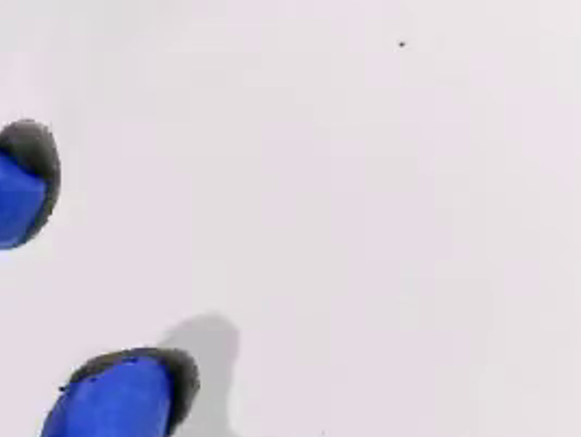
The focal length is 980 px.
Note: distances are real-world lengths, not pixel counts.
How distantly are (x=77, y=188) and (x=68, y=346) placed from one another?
0.030m

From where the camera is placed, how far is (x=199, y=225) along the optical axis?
16.1 cm

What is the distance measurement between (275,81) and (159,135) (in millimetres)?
24

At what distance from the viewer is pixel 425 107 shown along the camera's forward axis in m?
0.144

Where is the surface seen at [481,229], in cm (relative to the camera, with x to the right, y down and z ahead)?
(2.6, 0.2, 13.4)

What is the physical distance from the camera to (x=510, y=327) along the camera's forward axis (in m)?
0.127

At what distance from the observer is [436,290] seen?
135mm

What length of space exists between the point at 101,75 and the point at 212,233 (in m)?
0.046

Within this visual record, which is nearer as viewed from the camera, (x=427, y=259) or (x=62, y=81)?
(x=427, y=259)

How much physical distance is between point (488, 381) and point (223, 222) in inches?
2.06

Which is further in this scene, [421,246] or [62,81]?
[62,81]

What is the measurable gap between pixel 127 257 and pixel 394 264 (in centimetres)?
5.2

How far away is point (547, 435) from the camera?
0.120 meters

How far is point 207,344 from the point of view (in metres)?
0.153

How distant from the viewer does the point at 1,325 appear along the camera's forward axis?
18.1 cm

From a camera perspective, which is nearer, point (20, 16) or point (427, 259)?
point (427, 259)

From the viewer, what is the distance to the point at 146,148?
17.3 cm

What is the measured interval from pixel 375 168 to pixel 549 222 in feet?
0.092

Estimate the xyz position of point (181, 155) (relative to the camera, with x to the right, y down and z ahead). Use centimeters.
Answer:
(-1.9, -1.1, 16.8)

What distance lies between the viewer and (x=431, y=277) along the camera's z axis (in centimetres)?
13.6

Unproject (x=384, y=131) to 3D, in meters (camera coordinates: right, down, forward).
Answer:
(0.014, -0.013, 0.147)
